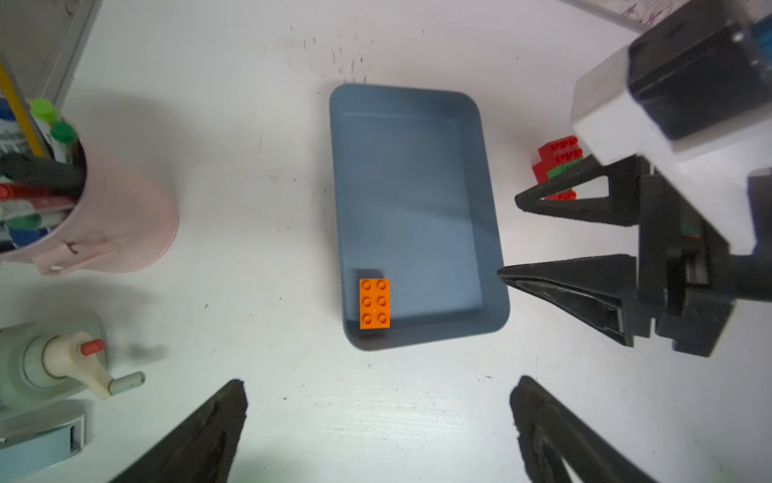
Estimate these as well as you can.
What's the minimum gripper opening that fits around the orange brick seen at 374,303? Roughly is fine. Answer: 3 centimetres.
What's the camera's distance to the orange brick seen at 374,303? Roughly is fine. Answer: 28 centimetres.
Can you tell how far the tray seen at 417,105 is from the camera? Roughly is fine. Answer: 34 centimetres.
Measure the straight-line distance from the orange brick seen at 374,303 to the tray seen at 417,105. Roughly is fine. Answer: 23 centimetres.
